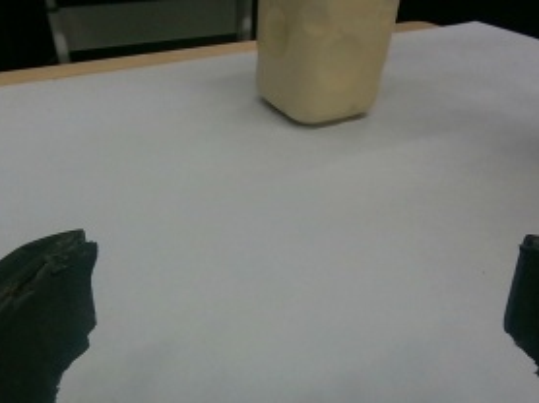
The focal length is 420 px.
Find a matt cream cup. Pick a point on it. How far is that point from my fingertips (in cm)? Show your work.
Where the fingertips would meet: at (295, 260), depth ≈ 11.4 cm
Matt cream cup: at (324, 59), depth ≈ 29.1 cm
Forward = object depth − fingertip depth = 29.1 − 11.4 = 17.7 cm
Right of the fingertips ≈ 3.5 cm
Down from the fingertips ≈ -12.8 cm
Distance = √(forward² + right² + down²) = √(17.7² + 3.5² + (-12.8)²) = 22.1 cm
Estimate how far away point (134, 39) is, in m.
1.652
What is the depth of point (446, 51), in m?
0.507
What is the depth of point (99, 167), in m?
0.270
